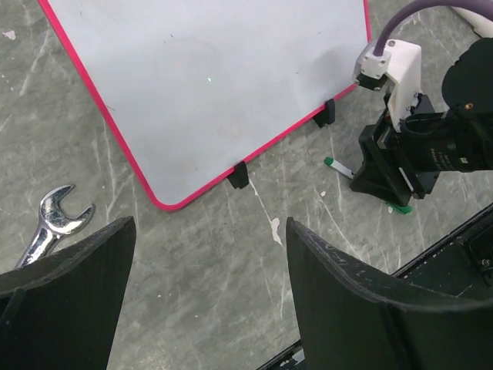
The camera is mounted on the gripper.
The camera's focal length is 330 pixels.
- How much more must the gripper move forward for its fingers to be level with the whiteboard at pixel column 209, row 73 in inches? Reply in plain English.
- About 8.0 inches, forward only.
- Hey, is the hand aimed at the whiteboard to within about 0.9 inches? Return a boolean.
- false
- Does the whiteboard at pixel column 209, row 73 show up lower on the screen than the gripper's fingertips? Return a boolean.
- False.
